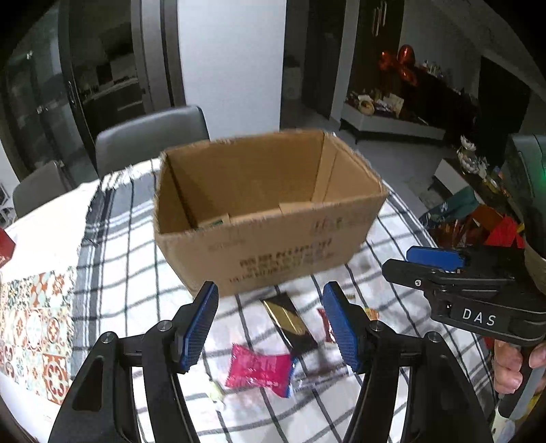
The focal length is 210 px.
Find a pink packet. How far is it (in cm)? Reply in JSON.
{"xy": [251, 369], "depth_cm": 19.7}
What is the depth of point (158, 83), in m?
0.928
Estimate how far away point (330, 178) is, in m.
0.308
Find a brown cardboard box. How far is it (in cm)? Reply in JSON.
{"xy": [249, 213], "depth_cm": 36.1}
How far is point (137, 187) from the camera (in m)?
0.424
